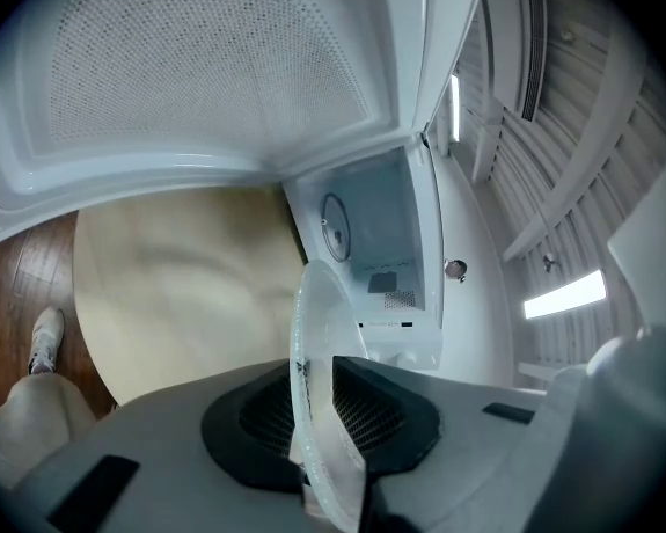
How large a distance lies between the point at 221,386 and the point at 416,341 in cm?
34.1

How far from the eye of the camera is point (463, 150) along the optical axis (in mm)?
3120

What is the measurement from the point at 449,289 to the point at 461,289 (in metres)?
0.192

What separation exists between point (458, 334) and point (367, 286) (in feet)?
9.205

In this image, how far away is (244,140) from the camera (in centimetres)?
13.5

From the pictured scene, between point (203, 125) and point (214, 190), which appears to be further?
point (214, 190)

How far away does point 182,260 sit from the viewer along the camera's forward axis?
0.143 meters

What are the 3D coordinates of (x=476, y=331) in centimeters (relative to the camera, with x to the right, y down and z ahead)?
(222.2, 97.7, 219.5)

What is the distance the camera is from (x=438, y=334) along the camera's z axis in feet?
0.975

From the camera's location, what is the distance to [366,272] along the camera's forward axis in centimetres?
52.9

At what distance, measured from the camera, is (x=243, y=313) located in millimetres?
208

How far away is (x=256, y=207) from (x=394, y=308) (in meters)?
0.316

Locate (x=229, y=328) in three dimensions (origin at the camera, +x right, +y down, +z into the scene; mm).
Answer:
(-125, 75, 185)

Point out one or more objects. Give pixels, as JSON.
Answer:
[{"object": "plate", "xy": [316, 406]}]

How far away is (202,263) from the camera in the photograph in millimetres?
164

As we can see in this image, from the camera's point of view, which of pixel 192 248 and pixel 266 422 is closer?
pixel 266 422

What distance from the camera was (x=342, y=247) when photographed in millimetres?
467

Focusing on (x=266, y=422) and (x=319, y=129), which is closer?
(x=266, y=422)
